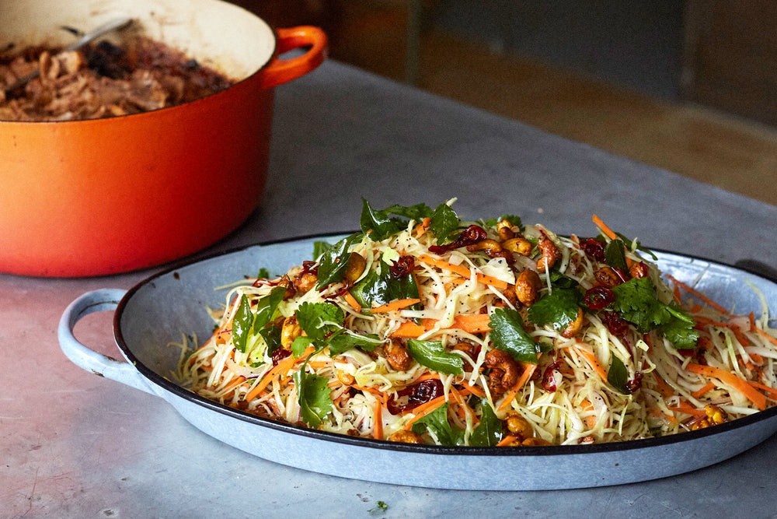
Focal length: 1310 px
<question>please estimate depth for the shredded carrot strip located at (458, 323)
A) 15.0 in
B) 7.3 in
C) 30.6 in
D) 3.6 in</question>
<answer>C</answer>
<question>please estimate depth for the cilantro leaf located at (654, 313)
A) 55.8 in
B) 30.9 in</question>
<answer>B</answer>
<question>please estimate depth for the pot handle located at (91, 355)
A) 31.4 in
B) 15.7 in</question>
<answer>A</answer>
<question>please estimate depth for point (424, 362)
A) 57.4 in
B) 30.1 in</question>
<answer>B</answer>
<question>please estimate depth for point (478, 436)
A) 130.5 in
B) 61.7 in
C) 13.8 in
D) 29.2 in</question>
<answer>D</answer>
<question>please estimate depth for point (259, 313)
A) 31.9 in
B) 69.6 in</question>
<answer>A</answer>
